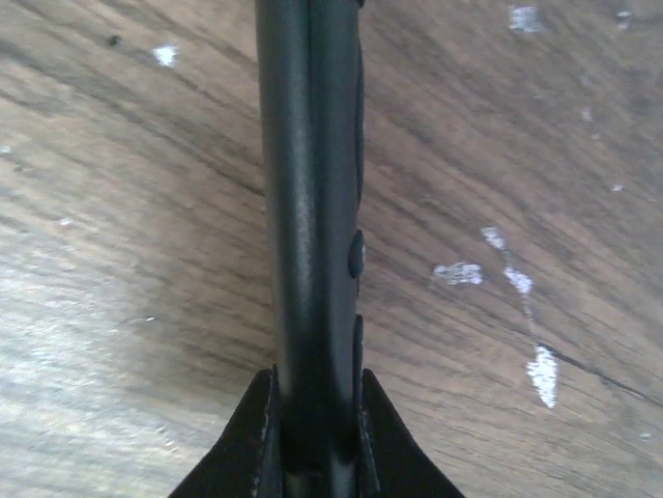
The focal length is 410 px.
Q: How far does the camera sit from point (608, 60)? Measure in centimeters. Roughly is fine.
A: Point (608, 60) sits about 11 centimeters away.
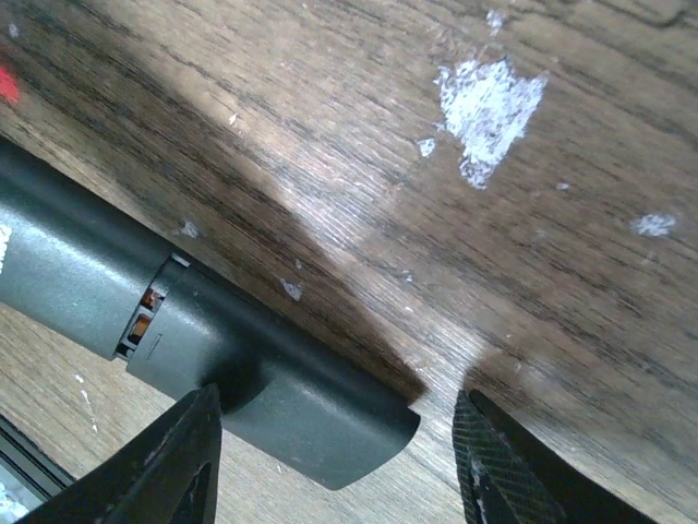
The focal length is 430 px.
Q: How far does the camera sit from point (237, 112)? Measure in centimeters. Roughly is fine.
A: Point (237, 112) sits about 9 centimeters away.
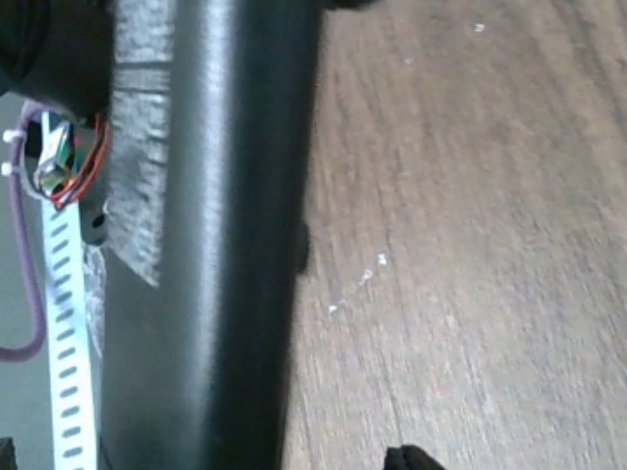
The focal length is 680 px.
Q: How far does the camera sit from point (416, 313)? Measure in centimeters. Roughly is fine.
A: Point (416, 313) sits about 25 centimeters away.
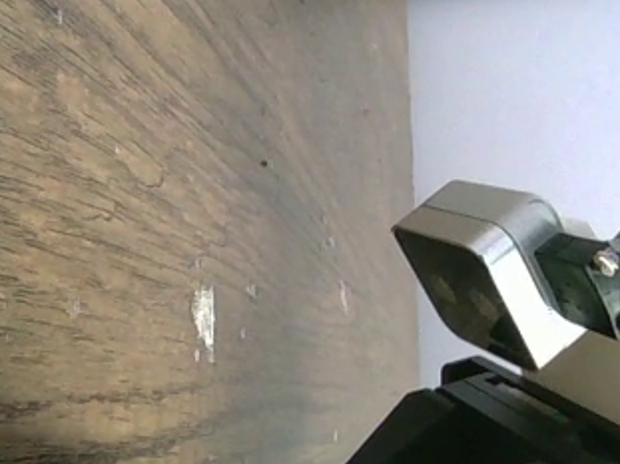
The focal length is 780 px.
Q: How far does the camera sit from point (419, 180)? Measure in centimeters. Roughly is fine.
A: Point (419, 180) sits about 87 centimeters away.
